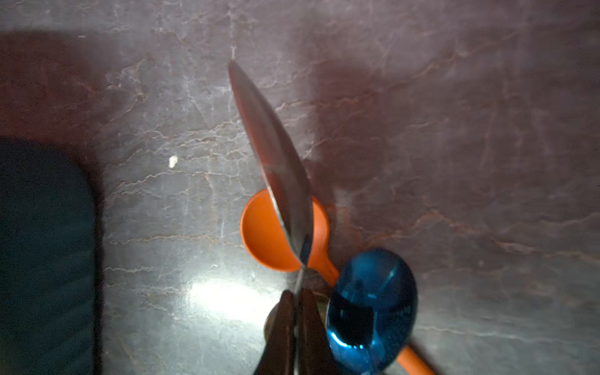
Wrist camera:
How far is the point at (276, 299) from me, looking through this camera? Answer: That's 12 cm.
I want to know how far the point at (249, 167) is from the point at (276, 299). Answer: The distance is about 7 cm.
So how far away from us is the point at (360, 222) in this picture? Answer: It's about 11 cm away.
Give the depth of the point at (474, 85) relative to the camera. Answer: Around 9 cm.
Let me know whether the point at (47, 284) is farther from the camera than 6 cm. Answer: Yes.
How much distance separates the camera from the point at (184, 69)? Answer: 12 cm from the camera.
